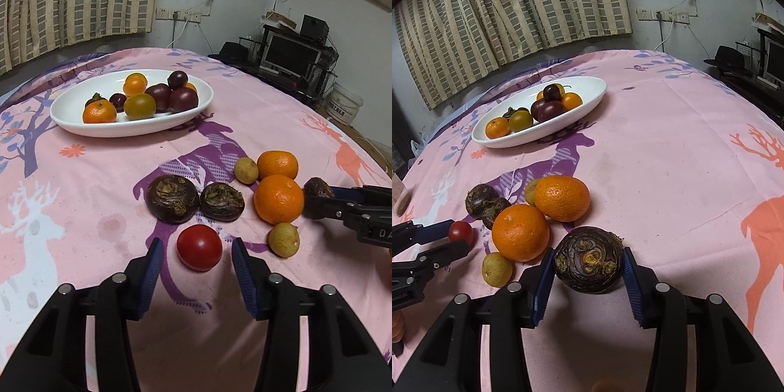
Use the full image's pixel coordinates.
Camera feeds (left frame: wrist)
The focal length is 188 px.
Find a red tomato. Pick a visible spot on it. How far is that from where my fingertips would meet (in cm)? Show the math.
Where the fingertips would meet: at (196, 245), depth ~ 13.1 cm
Red tomato: at (199, 247), depth ~ 11.3 cm
Ahead = object depth - fingertip depth = 11.3 - 13.1 = -1.8 cm
Right of the fingertips ~ 0.2 cm
Down from the fingertips ~ -0.4 cm
Total distance = sqrt(ahead**2 + right**2 + down**2) = sqrt((-1.8)**2 + 0.2**2 + (-0.4)**2) = 1.9 cm
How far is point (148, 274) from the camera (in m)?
0.085
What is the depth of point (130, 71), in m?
0.310
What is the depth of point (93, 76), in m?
0.358
